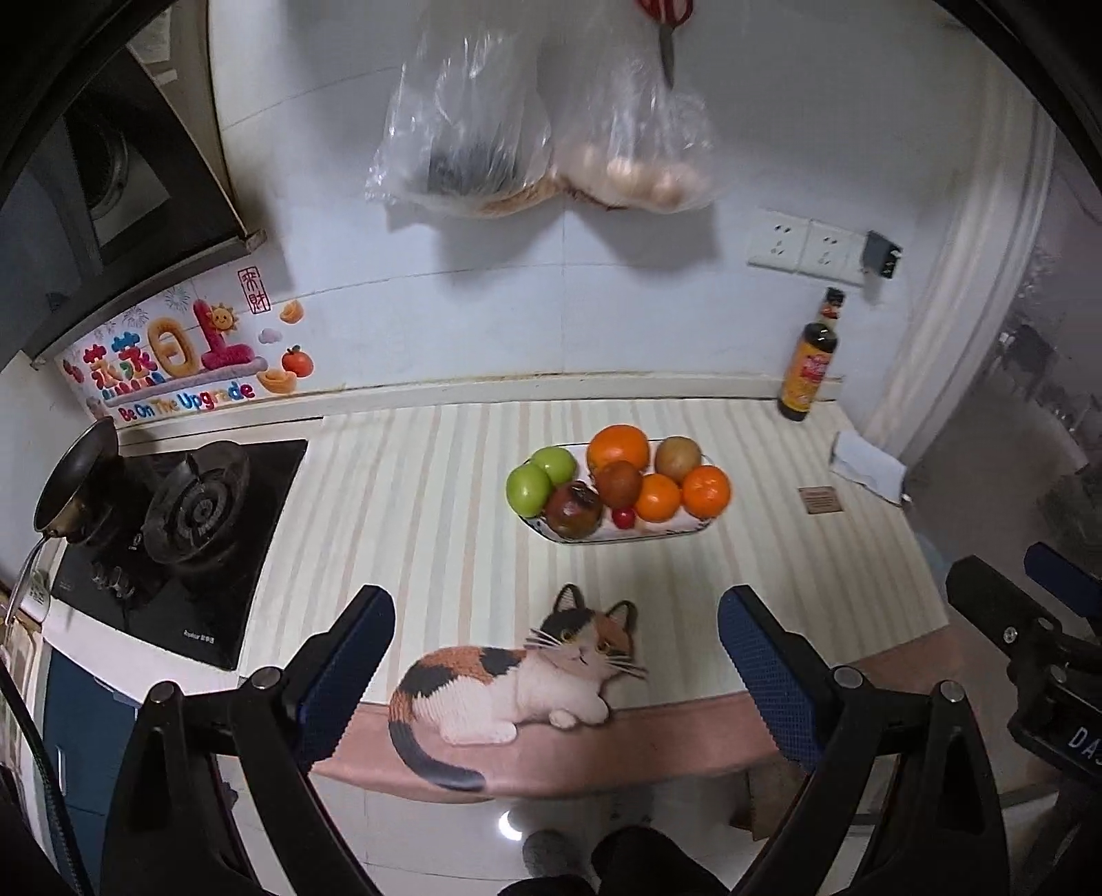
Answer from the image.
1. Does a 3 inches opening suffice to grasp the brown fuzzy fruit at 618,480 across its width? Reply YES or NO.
YES
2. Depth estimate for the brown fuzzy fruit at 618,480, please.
18.7 inches
